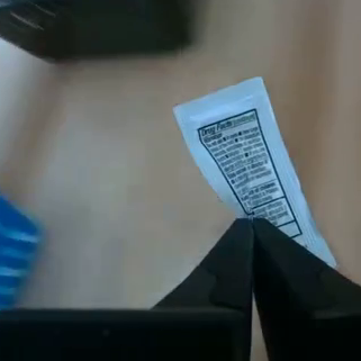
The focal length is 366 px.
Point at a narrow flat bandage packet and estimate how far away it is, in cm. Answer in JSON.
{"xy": [249, 171], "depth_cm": 11.3}
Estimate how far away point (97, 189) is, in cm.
16.0
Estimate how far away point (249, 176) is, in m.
0.11
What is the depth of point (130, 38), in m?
0.16
